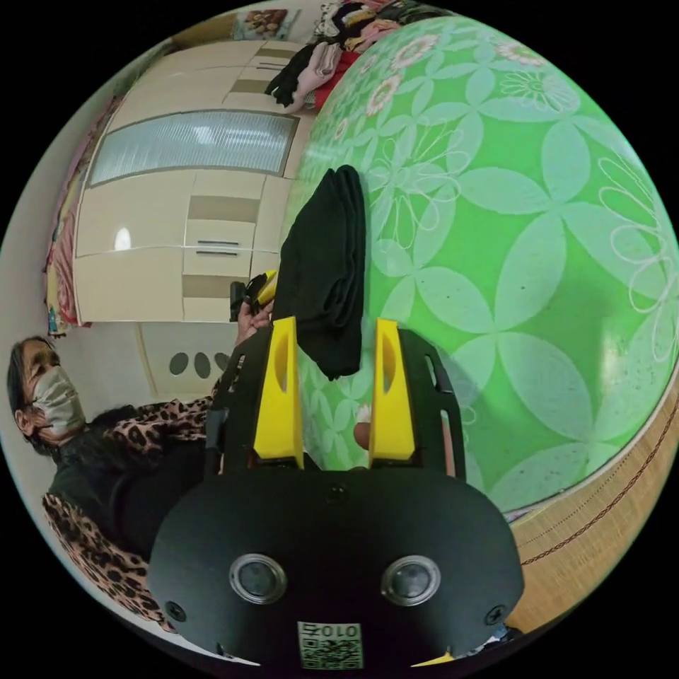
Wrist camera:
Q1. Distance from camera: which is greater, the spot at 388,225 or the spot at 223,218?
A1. Looks like the spot at 223,218.

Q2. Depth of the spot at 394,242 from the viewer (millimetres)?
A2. 146 mm, roughly.

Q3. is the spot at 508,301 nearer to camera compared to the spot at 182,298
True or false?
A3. True

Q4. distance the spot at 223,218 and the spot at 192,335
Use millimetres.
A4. I'd say 1401 mm.

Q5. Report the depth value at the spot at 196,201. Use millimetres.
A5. Around 726 mm.

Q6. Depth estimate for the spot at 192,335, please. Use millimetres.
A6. Roughly 1725 mm.

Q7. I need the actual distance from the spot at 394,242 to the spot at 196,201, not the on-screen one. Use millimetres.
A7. Estimated: 1238 mm.

